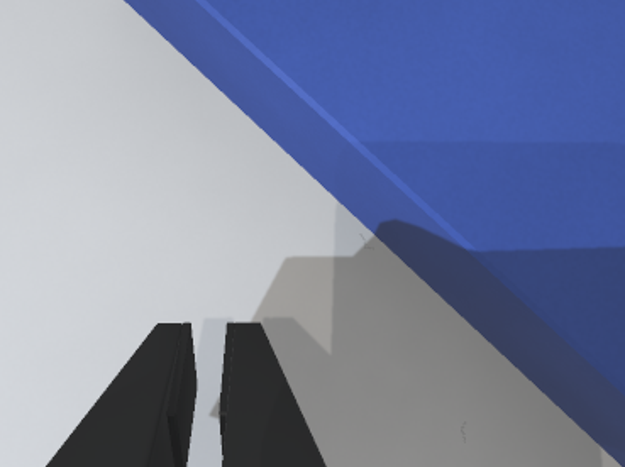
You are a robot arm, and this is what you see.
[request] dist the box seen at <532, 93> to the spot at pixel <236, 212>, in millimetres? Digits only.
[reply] 57
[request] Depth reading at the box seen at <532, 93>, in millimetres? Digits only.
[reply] 89
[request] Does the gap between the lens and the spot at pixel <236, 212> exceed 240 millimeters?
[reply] no
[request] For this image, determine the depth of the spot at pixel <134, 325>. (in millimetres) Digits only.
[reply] 111
